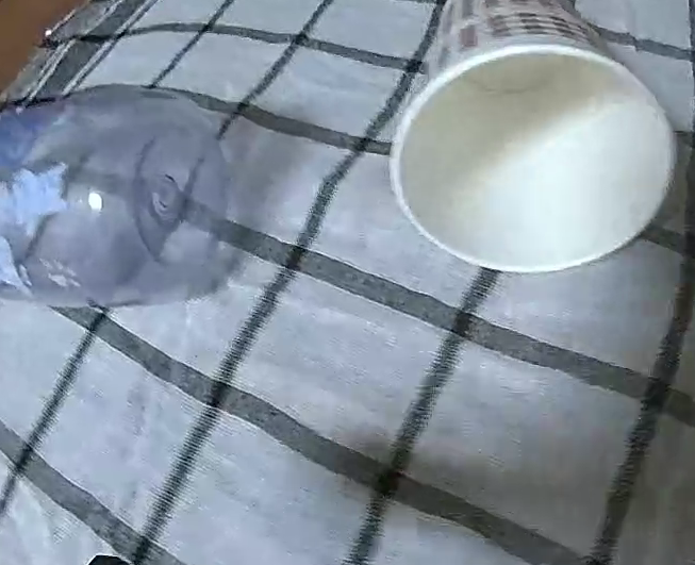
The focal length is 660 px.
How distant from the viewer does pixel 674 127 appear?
0.211m

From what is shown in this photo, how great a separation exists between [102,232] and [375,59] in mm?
145

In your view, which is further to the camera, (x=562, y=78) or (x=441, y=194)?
(x=441, y=194)

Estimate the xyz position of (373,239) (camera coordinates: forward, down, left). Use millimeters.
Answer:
(210, -14, -8)

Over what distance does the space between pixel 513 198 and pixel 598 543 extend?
9.7 cm

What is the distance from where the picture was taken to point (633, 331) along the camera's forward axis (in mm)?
171

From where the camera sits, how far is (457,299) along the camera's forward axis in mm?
190

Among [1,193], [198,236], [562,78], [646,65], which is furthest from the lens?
[646,65]

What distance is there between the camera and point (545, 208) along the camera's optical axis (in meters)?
0.180

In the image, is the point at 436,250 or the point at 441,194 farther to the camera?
the point at 436,250

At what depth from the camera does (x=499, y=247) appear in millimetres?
187

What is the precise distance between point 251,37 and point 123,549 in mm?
234

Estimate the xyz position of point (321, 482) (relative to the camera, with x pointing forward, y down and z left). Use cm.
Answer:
(16.8, 5.3, 0.7)

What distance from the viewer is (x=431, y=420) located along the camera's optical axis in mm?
170

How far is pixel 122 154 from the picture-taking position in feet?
0.569

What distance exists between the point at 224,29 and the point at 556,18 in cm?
20.0

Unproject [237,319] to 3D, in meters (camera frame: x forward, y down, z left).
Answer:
(0.205, 0.011, 0.035)

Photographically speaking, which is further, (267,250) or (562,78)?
(267,250)

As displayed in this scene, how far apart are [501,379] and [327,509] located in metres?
0.059

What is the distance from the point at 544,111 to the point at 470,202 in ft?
0.115

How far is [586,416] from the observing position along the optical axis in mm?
160

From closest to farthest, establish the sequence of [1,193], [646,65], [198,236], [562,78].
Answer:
1. [562,78]
2. [1,193]
3. [198,236]
4. [646,65]

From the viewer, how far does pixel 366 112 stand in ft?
0.808
